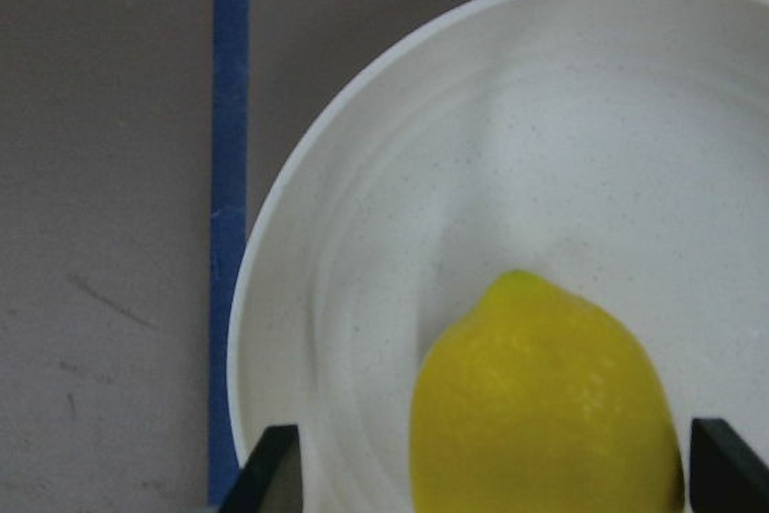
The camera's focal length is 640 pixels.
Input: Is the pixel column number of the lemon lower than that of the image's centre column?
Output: no
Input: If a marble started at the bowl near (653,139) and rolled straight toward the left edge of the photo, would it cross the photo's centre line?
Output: yes
